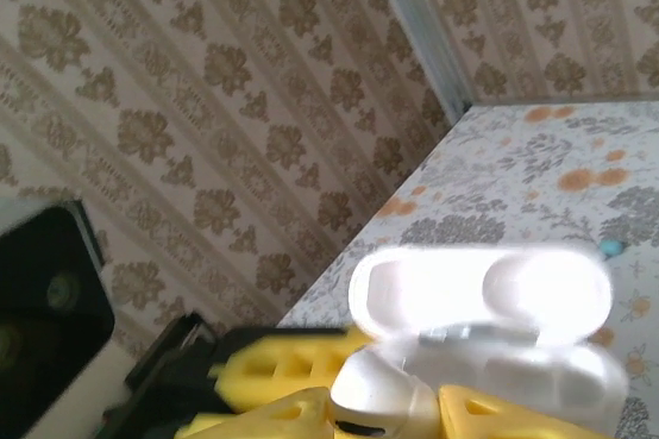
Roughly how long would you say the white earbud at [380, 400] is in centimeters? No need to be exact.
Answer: approx. 2 centimetres
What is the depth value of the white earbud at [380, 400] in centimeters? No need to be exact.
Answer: approx. 8 centimetres
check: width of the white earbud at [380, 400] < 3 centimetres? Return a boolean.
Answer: true
